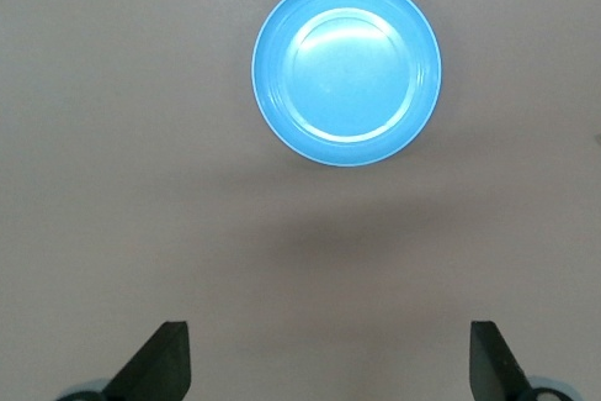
How far is the blue plate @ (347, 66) from the tool's pointing line, up or down, in the wrist camera image?
up 122 millimeters
After going 220 millimeters forward, am I still short of the blue plate? (yes/no)
yes
